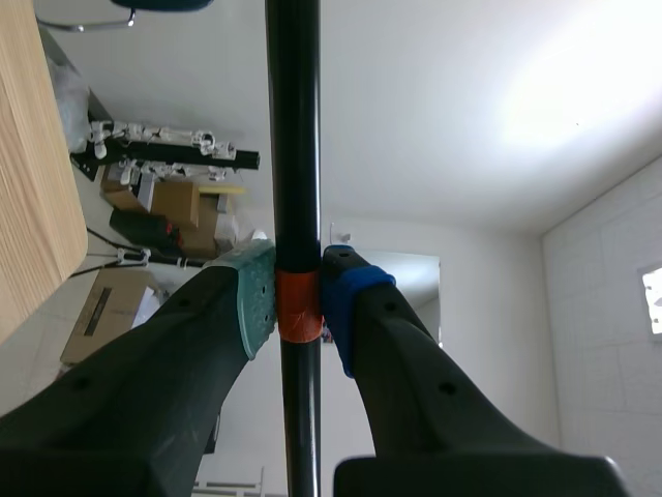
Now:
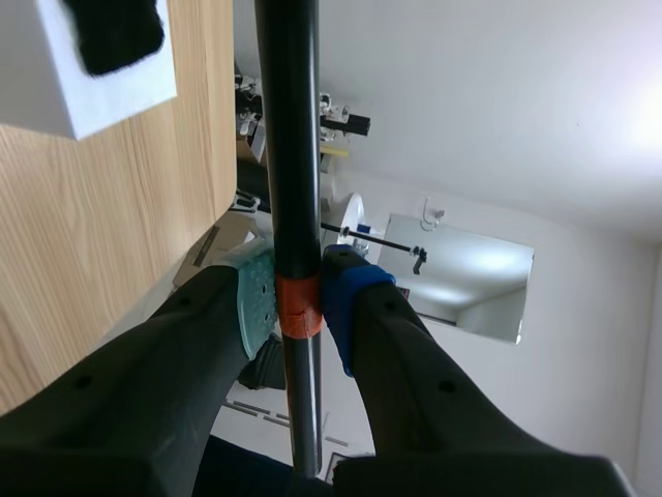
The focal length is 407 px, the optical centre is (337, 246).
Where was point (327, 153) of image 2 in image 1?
[222, 193]
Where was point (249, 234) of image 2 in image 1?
[148, 290]
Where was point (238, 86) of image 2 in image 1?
[106, 134]
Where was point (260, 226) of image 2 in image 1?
[159, 279]
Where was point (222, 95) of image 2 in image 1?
[44, 135]
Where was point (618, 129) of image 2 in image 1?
[487, 137]
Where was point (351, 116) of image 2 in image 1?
[238, 152]
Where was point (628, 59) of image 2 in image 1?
[482, 74]
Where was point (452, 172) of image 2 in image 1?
[350, 195]
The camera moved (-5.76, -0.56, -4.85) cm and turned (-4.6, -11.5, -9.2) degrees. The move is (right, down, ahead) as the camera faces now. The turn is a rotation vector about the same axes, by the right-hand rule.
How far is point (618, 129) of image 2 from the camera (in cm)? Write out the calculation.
Match in image 1: (487, 137)
Lens distortion: small
With the camera's turn undone = (487, 137) rotated by (4.6, 11.5, 9.2) degrees = (615, 123)
Shift in y = 123 - 129 = -6 px, too small to triangulate
Estimated depth ~ 160.4 cm
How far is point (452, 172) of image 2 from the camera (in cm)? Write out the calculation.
Match in image 1: (350, 195)
Lens distortion: small
With the camera's turn undone = (350, 195) rotated by (4.6, 11.5, 9.2) degrees = (445, 169)
Shift in x = 445 - 452 = -7 px, too small to triangulate
Estimated depth ~ 231.9 cm
